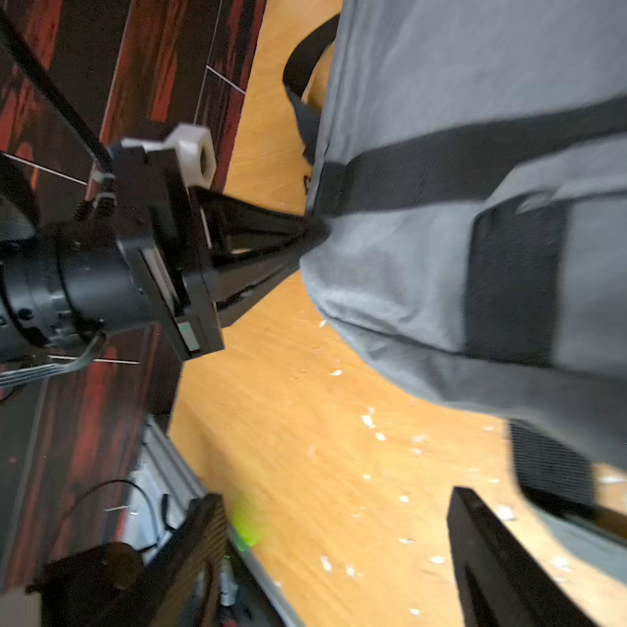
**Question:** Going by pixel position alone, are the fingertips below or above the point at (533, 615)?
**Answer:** above

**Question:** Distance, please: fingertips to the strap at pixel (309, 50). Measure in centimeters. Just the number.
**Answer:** 41.9

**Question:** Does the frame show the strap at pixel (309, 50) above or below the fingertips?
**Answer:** above

